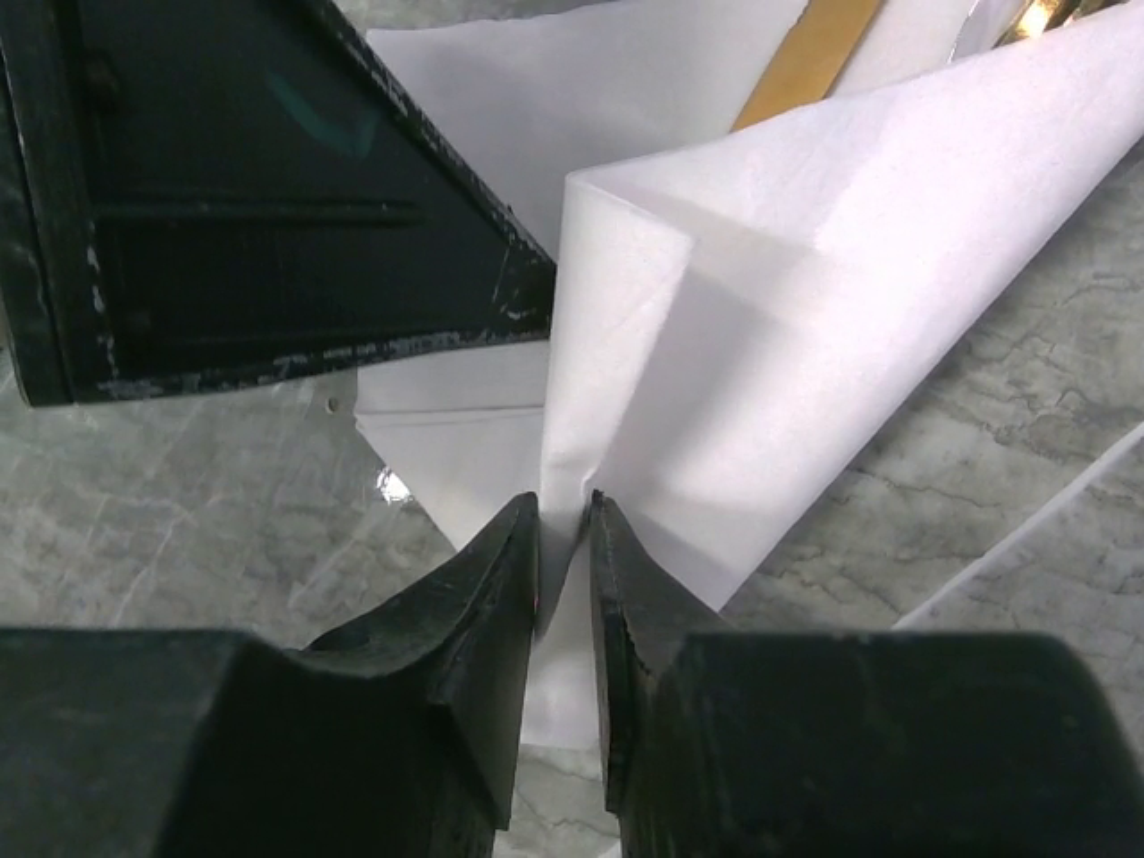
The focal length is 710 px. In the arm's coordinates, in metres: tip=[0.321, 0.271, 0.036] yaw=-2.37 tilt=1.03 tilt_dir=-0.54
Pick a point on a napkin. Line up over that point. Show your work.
Napkin: at (764, 281)
Going straight down, the gripper lands at: (560, 512)
Error right in the picture ~ 0.043 m
Error up in the picture ~ 0.046 m
Picture right, in the arm's axes = (cos(yaw), sin(yaw)) = (cos(-2.37), sin(-2.37)) = (-0.717, -0.697)
Picture up, in the arm's axes = (-sin(yaw), cos(yaw)) = (0.697, -0.717)
Move = error right * picture right + error up * picture up = 0.043 * (-0.717, -0.697) + 0.046 * (0.697, -0.717) = (0.001, -0.063) m
Goal = tip + move = (0.321, 0.271) + (0.001, -0.063) = (0.322, 0.208) m
Length of the move = sqrt(0.001**2 + (-0.063)**2) = 0.063 m
Lined up to begin with (within 0.02 m)? 0.063 >= 0.02, so no
